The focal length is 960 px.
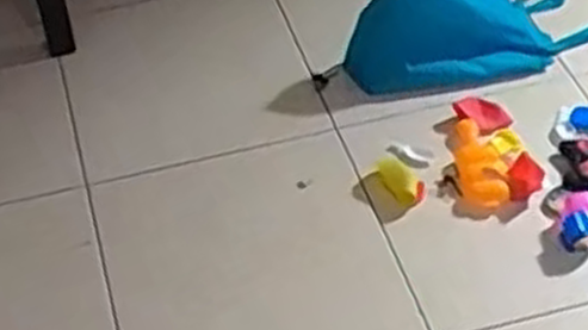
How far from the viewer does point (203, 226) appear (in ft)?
4.83

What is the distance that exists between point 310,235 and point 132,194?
0.29 meters

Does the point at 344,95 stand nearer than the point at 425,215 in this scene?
No

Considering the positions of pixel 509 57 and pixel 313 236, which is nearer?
pixel 313 236

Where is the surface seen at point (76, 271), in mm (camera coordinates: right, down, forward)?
(-323, 158, 1400)

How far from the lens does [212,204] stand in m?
1.49

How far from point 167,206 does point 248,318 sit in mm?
232

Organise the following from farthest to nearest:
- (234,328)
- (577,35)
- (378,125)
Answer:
(577,35) > (378,125) > (234,328)

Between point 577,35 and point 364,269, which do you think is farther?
point 577,35

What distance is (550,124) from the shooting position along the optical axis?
1559 millimetres

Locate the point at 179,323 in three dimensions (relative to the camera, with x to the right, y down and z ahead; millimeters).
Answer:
(-166, 231, 1378)

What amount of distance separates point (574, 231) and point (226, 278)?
50.3cm

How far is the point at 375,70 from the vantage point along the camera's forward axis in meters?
1.62

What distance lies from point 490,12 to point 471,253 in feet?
1.49

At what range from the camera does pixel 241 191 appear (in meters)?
1.50

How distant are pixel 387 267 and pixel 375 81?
13.95 inches

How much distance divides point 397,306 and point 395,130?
0.31 metres

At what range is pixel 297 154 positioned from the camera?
5.040ft

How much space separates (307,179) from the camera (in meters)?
1.50

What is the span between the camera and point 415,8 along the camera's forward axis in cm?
157.3

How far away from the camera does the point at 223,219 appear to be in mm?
1476

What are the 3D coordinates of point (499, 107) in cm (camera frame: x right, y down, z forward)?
(33.3, -9.3, 159.3)

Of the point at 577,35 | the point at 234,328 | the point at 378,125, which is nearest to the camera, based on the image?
the point at 234,328
